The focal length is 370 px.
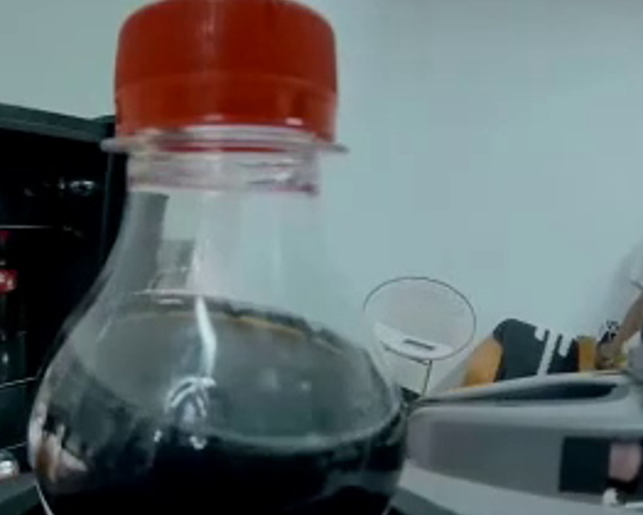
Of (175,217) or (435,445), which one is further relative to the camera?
(435,445)

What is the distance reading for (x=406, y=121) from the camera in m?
2.02

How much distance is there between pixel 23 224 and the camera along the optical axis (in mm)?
591

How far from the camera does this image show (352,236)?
1998mm

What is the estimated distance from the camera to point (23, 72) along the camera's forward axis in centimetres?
73.5

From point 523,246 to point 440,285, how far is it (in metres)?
0.45

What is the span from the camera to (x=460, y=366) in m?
1.79

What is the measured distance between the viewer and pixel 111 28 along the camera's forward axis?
941 millimetres

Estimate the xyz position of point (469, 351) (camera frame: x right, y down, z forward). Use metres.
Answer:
(0.755, 0.454, 1.876)

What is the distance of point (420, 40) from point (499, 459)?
228.2 centimetres

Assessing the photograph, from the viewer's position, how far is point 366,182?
2063 millimetres

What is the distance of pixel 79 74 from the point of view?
88.6 cm

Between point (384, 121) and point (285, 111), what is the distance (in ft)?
7.16

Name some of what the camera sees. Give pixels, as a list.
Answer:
- bottle [219,474]

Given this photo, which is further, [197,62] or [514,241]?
[514,241]

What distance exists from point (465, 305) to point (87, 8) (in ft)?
6.55

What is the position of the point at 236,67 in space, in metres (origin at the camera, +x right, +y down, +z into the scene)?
(-0.015, -0.039, 0.070)

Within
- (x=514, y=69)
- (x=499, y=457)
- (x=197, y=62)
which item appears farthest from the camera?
(x=514, y=69)
